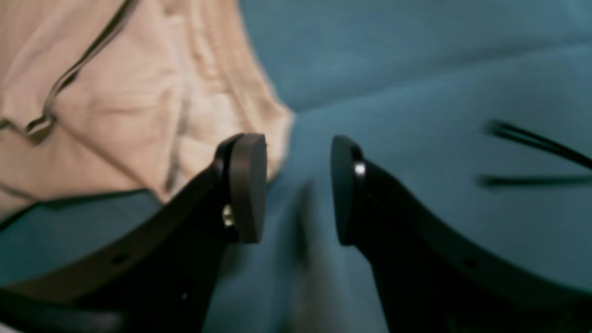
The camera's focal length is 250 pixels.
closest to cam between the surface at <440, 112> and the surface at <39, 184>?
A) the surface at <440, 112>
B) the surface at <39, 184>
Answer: A
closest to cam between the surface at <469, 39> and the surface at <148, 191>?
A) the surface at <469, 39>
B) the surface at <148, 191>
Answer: A
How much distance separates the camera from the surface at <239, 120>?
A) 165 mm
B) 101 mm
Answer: A
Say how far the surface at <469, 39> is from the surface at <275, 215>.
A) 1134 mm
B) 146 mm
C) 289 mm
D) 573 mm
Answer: B
